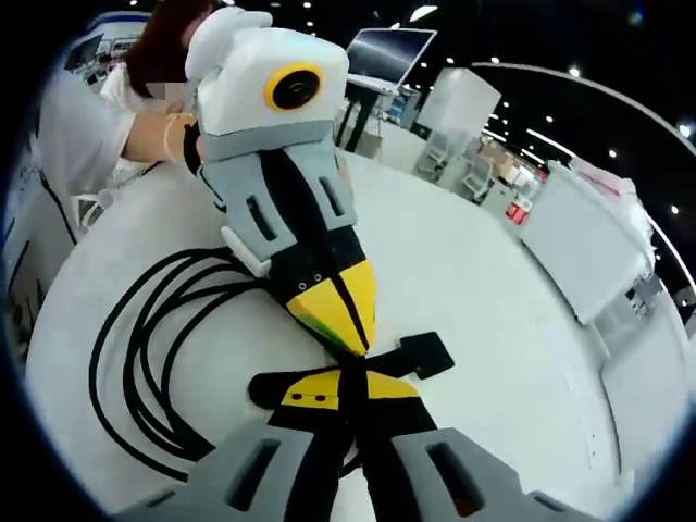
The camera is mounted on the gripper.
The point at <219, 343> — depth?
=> approx. 0.106 m
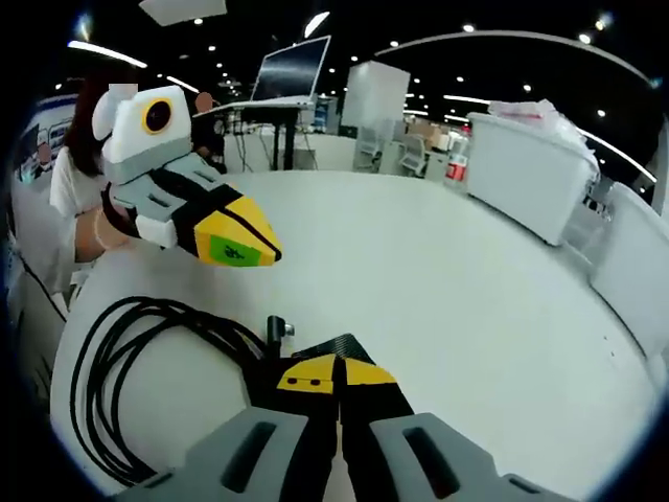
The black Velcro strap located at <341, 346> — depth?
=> approx. 0.126 m
